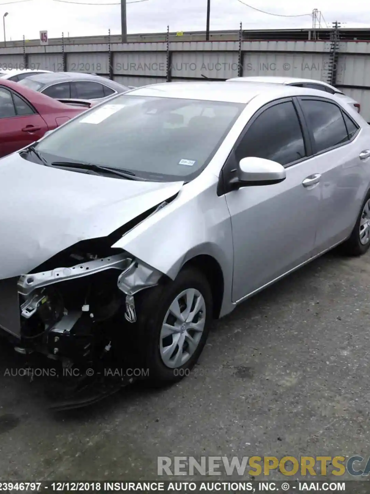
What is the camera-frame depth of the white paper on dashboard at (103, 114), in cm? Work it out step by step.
Edge pixels: (81, 121), (125, 105)
Physical size across the line of sight ≈ 35.9 cm
Apparent size = √((125 - 81)² + (121 - 105)²) = 47 px
Focal length ≈ 560 px
Depth = focal length · physical size / apparent size = 560 · 35.9 / 47 = 427.7 cm
